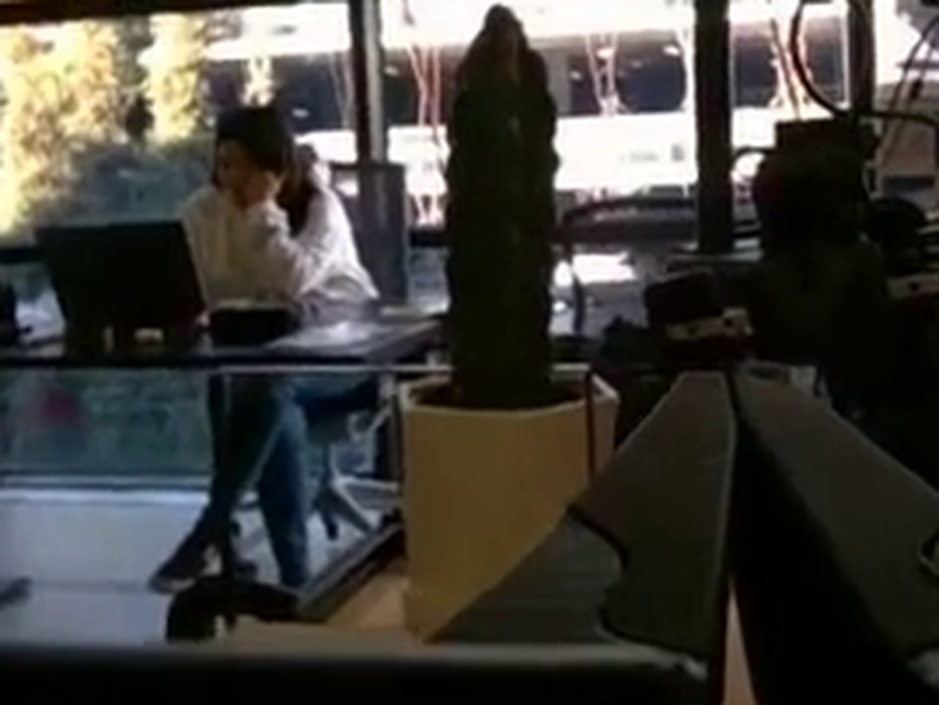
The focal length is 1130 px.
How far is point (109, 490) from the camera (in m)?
3.48
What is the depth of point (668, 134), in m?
3.35
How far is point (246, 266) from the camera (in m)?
2.56
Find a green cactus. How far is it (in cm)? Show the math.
Location: (500, 162)
Endpoints: (448, 209), (553, 209)
Size in pixels = 553 - 448 = 105 px
Physical size ~ 6.2 cm
Distance = focal length * physical size / size in pixels = 1130 * 6.2 / 105 = 66.7 cm
